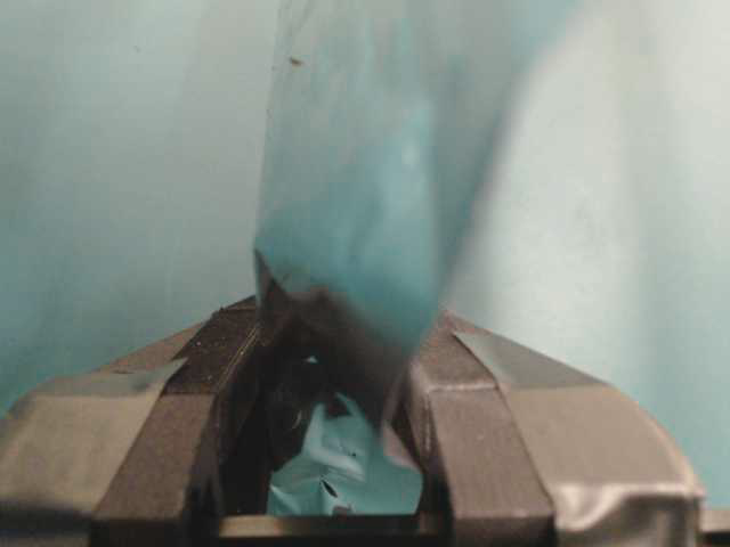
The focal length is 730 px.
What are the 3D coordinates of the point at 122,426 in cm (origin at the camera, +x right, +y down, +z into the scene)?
(-2.5, 1.7, 7.9)

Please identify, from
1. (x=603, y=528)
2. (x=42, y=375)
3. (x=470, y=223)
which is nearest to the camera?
(x=603, y=528)

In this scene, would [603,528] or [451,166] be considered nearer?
[603,528]

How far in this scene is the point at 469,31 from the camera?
220 millimetres

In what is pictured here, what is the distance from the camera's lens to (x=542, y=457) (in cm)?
7.4

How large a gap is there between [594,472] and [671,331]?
4.68 inches

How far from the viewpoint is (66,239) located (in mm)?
172

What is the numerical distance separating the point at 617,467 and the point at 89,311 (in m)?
0.13

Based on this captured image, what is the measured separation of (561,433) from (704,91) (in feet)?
0.57

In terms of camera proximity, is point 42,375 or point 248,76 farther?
point 248,76

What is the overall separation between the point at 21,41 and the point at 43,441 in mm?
158

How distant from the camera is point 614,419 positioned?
0.08 meters

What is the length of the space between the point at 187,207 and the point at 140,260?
0.02 m

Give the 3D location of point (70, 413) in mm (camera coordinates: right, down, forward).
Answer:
(-31, 16, 81)

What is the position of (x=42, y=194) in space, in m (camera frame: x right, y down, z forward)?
(-0.075, -0.018, 0.177)

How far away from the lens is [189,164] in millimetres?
185

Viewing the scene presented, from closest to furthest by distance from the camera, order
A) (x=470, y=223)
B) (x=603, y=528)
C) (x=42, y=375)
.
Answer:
1. (x=603, y=528)
2. (x=42, y=375)
3. (x=470, y=223)

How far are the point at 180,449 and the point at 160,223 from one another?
0.351 feet

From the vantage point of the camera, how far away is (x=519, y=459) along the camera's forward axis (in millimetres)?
74

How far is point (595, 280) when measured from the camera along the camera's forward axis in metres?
0.18

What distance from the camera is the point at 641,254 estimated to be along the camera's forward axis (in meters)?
0.19

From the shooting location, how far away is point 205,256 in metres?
0.17

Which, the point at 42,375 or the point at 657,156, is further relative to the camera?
the point at 657,156
